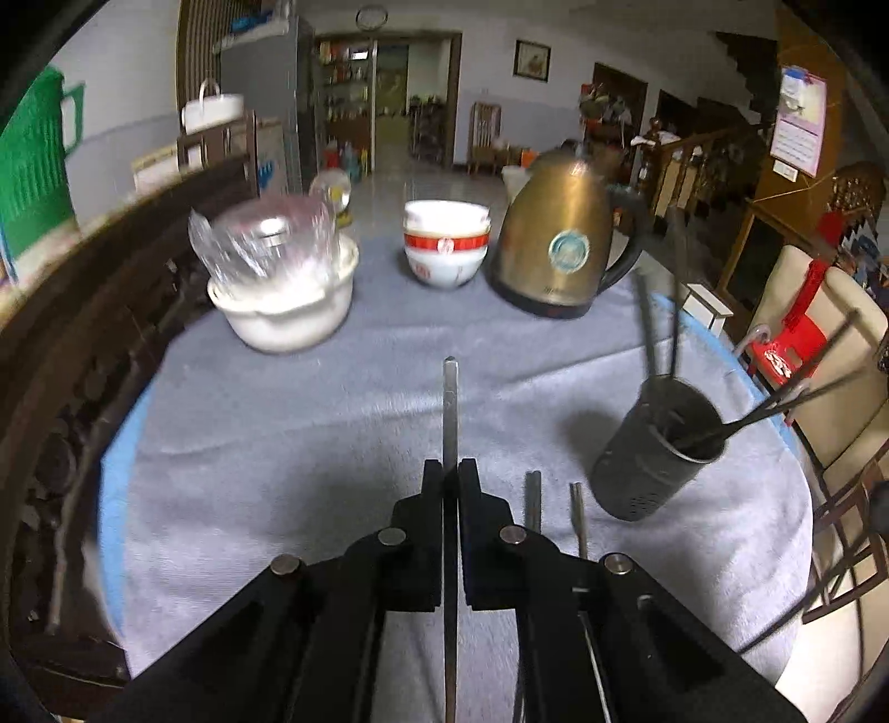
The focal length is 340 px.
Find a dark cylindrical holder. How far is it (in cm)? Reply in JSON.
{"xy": [640, 470], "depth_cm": 20.4}
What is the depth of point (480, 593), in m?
0.07
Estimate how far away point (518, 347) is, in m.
0.39
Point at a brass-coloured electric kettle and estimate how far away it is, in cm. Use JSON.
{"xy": [550, 254], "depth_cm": 37.4}
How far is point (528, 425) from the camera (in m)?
0.31
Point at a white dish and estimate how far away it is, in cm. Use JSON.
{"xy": [436, 270], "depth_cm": 42.1}
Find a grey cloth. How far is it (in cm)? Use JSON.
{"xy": [260, 457], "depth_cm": 26.1}
